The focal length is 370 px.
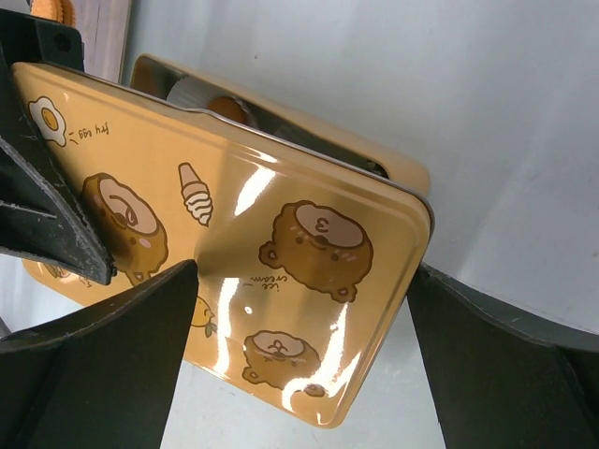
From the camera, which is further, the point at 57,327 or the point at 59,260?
the point at 59,260

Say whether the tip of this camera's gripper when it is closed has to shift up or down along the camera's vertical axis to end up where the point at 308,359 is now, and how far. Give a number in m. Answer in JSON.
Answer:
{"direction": "down", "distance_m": 0.038}

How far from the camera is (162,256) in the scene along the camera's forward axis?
0.510 feet

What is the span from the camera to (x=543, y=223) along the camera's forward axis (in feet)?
0.52

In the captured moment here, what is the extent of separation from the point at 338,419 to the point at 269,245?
0.275ft

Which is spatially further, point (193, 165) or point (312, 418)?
point (312, 418)

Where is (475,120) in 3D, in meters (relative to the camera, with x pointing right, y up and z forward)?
(0.081, 0.050, 0.171)

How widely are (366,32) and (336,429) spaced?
237 millimetres

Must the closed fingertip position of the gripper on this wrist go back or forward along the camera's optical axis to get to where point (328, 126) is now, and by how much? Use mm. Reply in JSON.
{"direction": "forward", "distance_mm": 54}

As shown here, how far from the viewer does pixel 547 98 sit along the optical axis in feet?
0.51

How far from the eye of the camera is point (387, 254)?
12.3 cm

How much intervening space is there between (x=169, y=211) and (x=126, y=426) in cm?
7.9

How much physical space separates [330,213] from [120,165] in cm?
8.8

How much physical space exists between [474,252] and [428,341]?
7.1 centimetres

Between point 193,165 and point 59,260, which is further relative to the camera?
point 59,260

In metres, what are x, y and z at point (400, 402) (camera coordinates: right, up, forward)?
(0.054, -0.099, 0.205)

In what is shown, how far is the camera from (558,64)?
15.2cm

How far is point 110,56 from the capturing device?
0.33m

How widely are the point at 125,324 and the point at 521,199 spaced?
0.16 metres

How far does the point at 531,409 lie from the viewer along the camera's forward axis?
6.8cm

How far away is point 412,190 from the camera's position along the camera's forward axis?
12.1 centimetres

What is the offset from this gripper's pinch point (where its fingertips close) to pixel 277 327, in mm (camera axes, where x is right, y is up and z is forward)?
(-10, -24, 0)

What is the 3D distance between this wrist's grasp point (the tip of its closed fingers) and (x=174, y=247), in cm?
5.3

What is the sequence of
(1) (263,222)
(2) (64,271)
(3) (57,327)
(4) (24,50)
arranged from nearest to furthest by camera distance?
(3) (57,327) → (1) (263,222) → (4) (24,50) → (2) (64,271)

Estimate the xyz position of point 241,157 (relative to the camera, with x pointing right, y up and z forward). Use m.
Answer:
(-0.022, 0.024, 0.129)

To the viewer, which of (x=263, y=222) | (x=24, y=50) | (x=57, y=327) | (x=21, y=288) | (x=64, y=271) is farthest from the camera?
(x=21, y=288)

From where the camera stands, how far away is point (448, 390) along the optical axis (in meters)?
0.11
